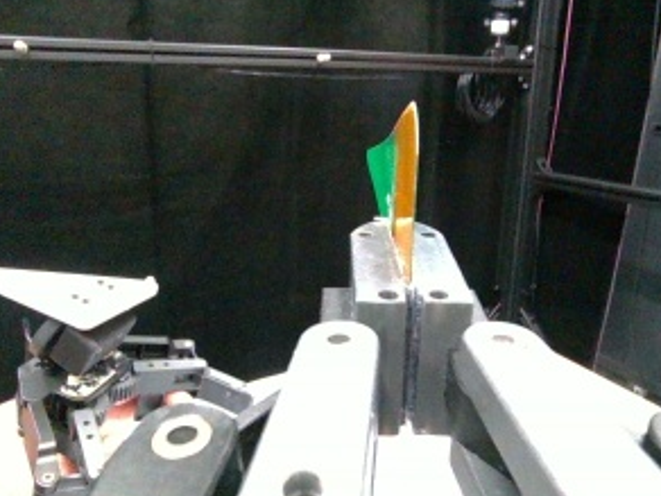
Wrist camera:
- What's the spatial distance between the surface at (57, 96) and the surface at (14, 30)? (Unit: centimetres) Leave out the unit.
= 13.1
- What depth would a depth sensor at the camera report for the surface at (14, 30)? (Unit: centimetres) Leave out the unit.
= 94.0
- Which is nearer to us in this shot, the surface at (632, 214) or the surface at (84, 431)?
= surface at (84, 431)
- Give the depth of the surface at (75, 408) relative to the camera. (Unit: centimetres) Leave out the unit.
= 28.9
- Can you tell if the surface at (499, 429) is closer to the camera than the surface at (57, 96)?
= yep
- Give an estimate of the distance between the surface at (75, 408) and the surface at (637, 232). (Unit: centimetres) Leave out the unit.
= 142.9
